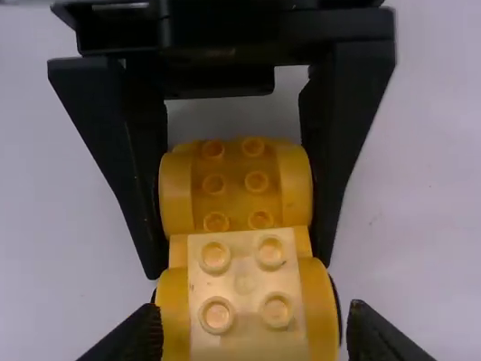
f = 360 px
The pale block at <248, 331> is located 0.5 centimeters from the end effector's fingertips.
